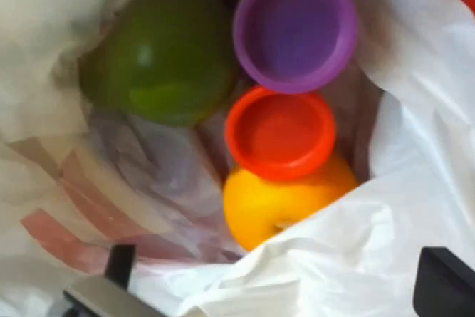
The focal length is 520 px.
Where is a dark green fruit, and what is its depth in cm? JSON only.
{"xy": [159, 59], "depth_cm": 22.6}
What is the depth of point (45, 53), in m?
0.23
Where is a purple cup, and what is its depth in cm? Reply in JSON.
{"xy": [294, 32], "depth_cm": 21.7}
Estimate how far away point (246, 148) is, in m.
0.26
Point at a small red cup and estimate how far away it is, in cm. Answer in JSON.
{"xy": [280, 134], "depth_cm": 25.2}
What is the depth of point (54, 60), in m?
0.24
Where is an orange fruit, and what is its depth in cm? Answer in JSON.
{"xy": [284, 205], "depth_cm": 26.7}
